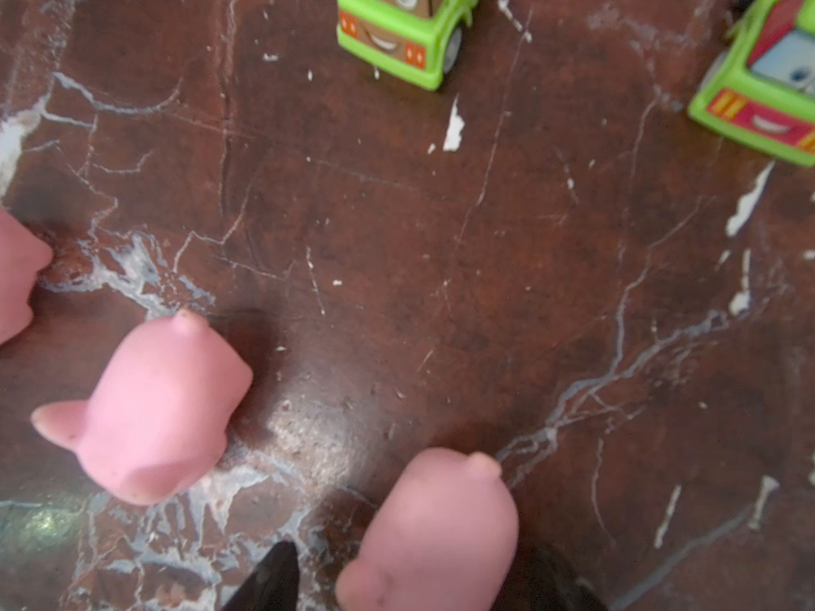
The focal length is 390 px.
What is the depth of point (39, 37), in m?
0.123
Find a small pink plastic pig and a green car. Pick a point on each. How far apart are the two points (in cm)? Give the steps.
Small pink plastic pig: at (419, 586), depth ≈ 7.9 cm
Green car: at (400, 27), depth ≈ 9.0 cm
Difference in the image plane ≈ 11.4 cm
Depth difference = 9.0 - 7.9 = 1.1 cm
Straight-line distance = √(difference in the image plane² + depth difference²) = √(11.4² + 1.1²) = 11.5 cm
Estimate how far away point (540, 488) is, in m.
0.100
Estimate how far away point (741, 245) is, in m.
0.095
